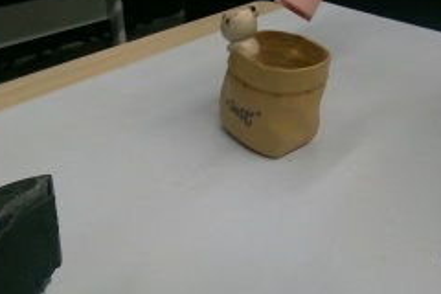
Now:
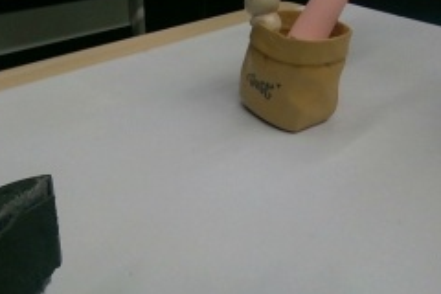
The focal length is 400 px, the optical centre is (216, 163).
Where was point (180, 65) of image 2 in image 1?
[159, 82]
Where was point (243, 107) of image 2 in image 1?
[224, 130]
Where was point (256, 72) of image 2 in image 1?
[235, 99]
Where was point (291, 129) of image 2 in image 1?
[272, 155]
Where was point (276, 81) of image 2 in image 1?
[256, 109]
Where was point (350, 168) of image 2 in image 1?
[332, 195]
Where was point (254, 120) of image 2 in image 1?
[235, 145]
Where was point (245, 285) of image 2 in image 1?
out of view
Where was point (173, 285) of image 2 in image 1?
out of view
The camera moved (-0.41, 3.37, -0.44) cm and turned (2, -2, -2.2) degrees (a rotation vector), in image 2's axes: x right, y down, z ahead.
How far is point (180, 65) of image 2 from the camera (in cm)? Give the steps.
Same point in image 1: (159, 82)
Lens distortion: small
Corrected for the turn = (159, 82) rotated by (-2, 2, 2.2) degrees = (176, 95)
Parallax in y = 95 - 65 = 30 px
Pixels from centre = 95 - 163 = -68 px
Depth = (focal length * move down - pixels from centre * move ahead) / parallax = (400 * 3.37 - (-68) * (-0.44)) / 30 = (1348 - 29.92) / 30 = 1318.08 / 30 = 43.9 cm
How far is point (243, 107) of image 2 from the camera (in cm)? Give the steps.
Same point in image 1: (224, 130)
Lens distortion: small
Corrected for the turn = (224, 130) rotated by (-2, 2, 2.2) degrees = (239, 145)
Parallax in y = 145 - 107 = 38 px
Pixels from centre = 145 - 163 = -18 px
Depth = (focal length * move down - pixels from centre * move ahead) / parallax = (400 * 3.37 - (-18) * (-0.44)) / 38 = (1348 - 7.92) / 38 = 1340.08 / 38 = 35.3 cm
